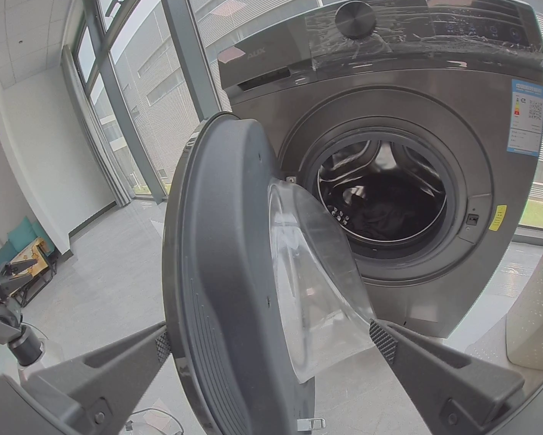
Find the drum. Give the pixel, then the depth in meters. [431, 156], 0.26 metres
